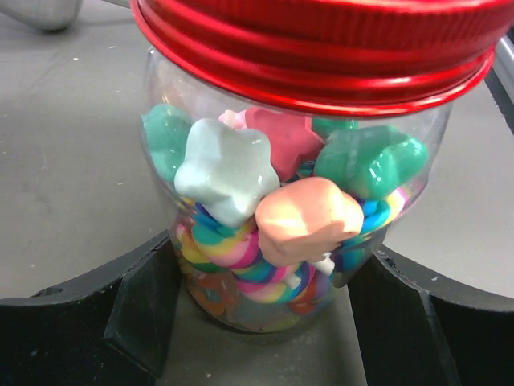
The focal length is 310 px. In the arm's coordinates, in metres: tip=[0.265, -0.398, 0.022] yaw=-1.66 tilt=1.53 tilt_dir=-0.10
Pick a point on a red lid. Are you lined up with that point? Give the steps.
Red lid: at (356, 58)
Spot straight below the gripper: (261, 244)
Offset right in the image ≈ 0.008 m
Offset up in the image ≈ -0.030 m (measured in the arm's xy plane; from this camera angle, the point appears above the landing spot)
Image right, in the arm's axes = (cos(yaw), sin(yaw)) = (cos(-1.66), sin(-1.66)) = (-0.089, -0.996)
Image up, in the arm's axes = (-sin(yaw), cos(yaw)) = (0.996, -0.089)
Move = offset right × image right + offset up × image up = 0.008 × (-0.089, -0.996) + (-0.030) × (0.996, -0.089) = (-0.031, -0.005) m
Target = tip + move = (0.265, -0.398) + (-0.031, -0.005) = (0.234, -0.403) m
Length of the move = √((-0.031)² + (-0.005)²) = 0.031 m
Lined up (within 0.02 m)? 0.031 ≥ 0.02, so no
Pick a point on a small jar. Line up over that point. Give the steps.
Small jar: at (252, 100)
Spot straight below the gripper: (261, 244)
Offset right in the image ≈ -0.007 m
Offset up in the image ≈ -0.030 m (measured in the arm's xy plane; from this camera angle, the point appears above the landing spot)
Image right, in the arm's axes = (cos(yaw), sin(yaw)) = (cos(-1.66), sin(-1.66)) = (-0.089, -0.996)
Image up, in the arm's axes = (-sin(yaw), cos(yaw)) = (0.996, -0.089)
Move = offset right × image right + offset up × image up = -0.007 × (-0.089, -0.996) + (-0.030) × (0.996, -0.089) = (-0.029, 0.010) m
Target = tip + move = (0.265, -0.398) + (-0.029, 0.010) = (0.236, -0.388) m
Length of the move = √((-0.029)² + 0.010²) = 0.031 m
Already lined up (within 0.02 m)? 0.031 ≥ 0.02, so no
